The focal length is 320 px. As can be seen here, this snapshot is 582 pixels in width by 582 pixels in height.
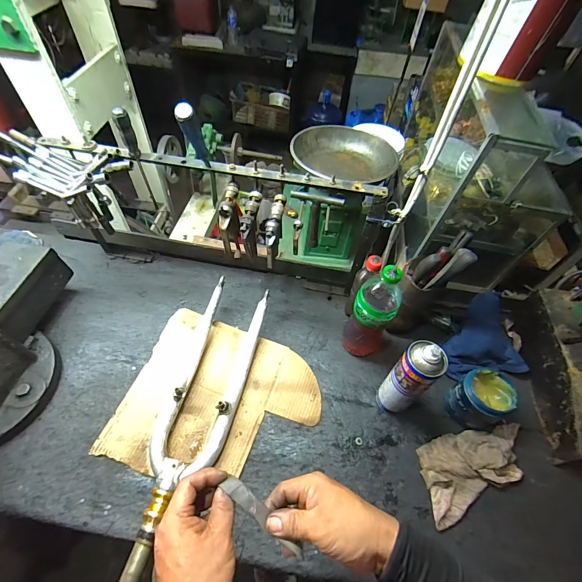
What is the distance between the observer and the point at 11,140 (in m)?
0.547

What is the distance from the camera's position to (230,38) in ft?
7.084

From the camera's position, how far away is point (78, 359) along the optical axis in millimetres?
693

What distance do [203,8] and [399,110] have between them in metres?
1.478

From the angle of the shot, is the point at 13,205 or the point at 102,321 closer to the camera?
the point at 102,321

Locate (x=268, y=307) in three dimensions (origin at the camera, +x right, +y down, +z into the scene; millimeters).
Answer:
(-54, 40, 785)

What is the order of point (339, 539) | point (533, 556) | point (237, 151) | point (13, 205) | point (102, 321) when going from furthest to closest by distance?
1. point (13, 205)
2. point (237, 151)
3. point (102, 321)
4. point (533, 556)
5. point (339, 539)

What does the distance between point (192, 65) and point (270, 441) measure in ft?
8.654

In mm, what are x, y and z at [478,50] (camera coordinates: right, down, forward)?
(224, -287, 385)

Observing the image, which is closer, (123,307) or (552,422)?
(552,422)

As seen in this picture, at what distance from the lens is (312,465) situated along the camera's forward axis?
1.969 feet

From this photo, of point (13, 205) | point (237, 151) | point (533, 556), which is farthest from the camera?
point (13, 205)

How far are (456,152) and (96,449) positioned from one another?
95.5 cm

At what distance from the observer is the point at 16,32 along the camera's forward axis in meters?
0.606

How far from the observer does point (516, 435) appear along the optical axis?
24.81 inches

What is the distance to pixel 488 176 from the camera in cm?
64.6

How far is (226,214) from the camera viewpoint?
22.39 inches

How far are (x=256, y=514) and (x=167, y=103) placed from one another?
8.863 feet

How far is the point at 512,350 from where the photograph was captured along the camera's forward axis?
70.4cm

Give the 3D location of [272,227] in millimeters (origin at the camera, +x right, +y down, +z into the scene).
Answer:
(-32, -109, 553)

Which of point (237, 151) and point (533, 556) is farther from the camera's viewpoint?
point (237, 151)

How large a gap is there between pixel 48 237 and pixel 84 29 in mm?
555

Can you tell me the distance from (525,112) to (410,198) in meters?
0.296
